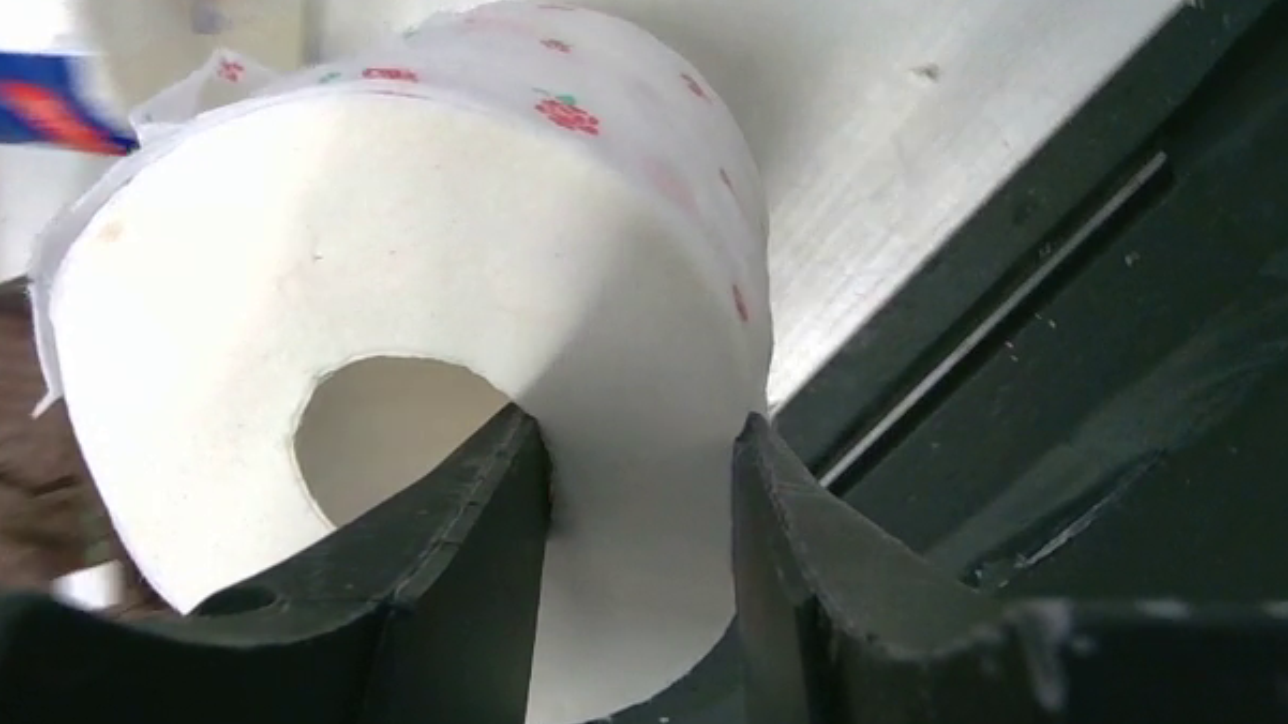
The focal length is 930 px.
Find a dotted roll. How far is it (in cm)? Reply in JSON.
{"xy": [474, 247], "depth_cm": 12.0}
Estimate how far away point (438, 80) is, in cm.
11.9
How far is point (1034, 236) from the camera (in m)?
0.27
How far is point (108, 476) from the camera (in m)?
0.14
